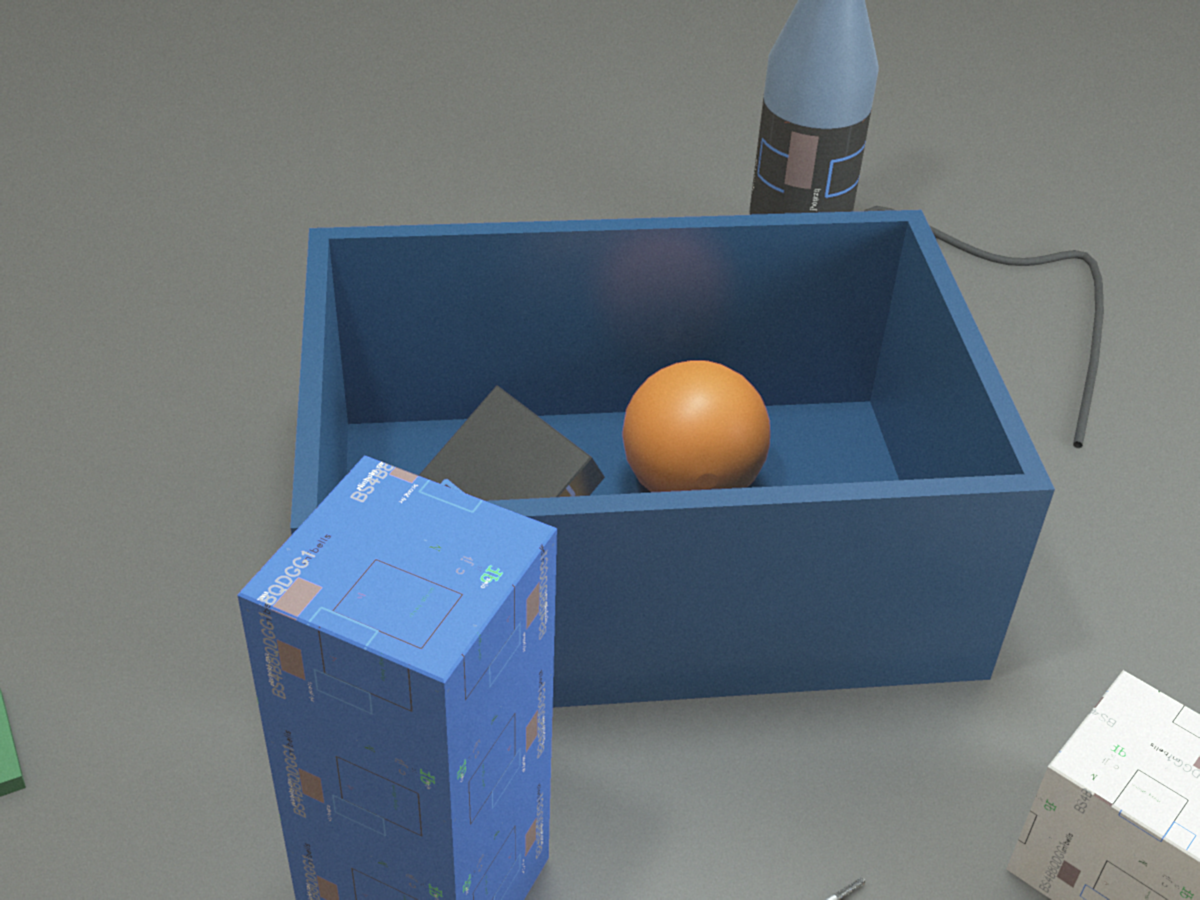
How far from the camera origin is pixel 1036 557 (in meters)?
0.731

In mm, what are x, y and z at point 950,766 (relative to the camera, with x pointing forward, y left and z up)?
(637, -150, -136)

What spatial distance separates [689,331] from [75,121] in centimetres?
48.9

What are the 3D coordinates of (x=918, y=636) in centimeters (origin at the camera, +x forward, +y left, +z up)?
(64.6, -13.8, -8.1)

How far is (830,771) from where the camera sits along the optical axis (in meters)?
0.633

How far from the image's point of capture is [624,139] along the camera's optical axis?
3.302 feet

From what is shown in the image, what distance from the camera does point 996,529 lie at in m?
0.604

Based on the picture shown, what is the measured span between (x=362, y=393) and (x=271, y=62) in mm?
406

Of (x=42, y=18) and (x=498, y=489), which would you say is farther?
(x=42, y=18)

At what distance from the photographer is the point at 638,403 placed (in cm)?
71.4

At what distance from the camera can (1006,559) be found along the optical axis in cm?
61.7

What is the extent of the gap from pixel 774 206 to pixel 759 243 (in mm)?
122

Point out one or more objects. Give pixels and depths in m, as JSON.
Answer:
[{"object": "bolt", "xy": [847, 889], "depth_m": 0.587}]

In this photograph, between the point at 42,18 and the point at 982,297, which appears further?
the point at 42,18

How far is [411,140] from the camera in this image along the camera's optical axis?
995 millimetres

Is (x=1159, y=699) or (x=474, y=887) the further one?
(x=1159, y=699)

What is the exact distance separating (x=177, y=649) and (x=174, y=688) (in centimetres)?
2.2

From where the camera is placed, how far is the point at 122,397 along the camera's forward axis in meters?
0.793
